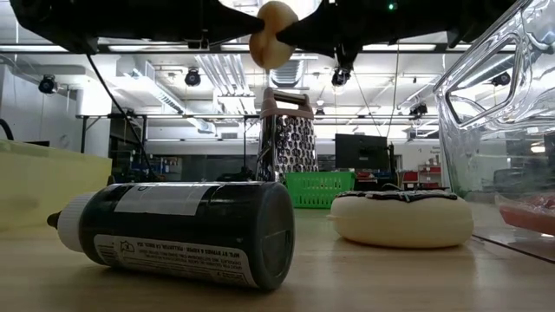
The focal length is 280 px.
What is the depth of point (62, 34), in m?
0.333
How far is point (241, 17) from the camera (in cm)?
34.8
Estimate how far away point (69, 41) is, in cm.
34.5
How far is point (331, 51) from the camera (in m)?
0.364
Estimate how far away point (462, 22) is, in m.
0.303
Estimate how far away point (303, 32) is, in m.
0.347
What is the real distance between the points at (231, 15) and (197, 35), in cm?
8.7
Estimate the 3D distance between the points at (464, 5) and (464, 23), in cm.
1.8
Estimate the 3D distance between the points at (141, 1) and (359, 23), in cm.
23.9
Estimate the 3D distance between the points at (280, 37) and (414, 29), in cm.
15.7
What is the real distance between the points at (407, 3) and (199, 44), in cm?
27.6
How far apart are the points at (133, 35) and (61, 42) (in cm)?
9.0
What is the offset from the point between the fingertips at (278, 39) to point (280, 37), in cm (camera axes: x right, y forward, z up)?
0.2, -0.7, -0.1
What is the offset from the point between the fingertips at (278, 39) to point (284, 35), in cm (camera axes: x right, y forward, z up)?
0.8, -1.0, 0.1
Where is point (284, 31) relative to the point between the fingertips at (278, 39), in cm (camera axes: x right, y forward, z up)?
0.8, -1.0, 0.6
